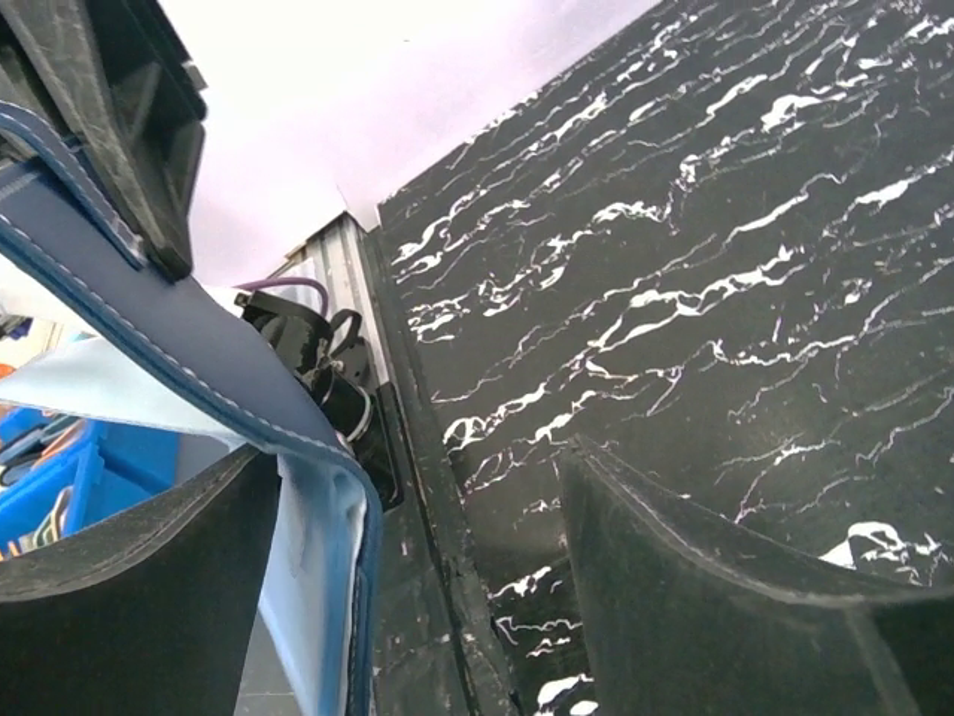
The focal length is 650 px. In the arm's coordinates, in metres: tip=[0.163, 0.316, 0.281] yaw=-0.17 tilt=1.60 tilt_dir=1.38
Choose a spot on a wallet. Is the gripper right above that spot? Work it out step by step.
Wallet: pixel (36, 209)
Spot straight below the gripper: (694, 706)
Offset right in the image ≈ -0.022 m
Offset up in the image ≈ 0.010 m
Image right, in the arm's axes = (cos(yaw), sin(yaw)) = (cos(-0.17), sin(-0.17)) = (0.986, -0.169)
Image up, in the arm's axes = (-sin(yaw), cos(yaw)) = (0.169, 0.986)
Move = offset right × image right + offset up × image up = -0.022 × (0.986, -0.169) + 0.010 × (0.169, 0.986) = (-0.020, 0.014) m
Target = tip + move = (0.163, 0.316) + (-0.020, 0.014) = (0.143, 0.330) m
Distance to move = √((-0.020)² + 0.014²) = 0.024 m
Lined up (within 0.02 m)? 0.024 ≥ 0.02, so no
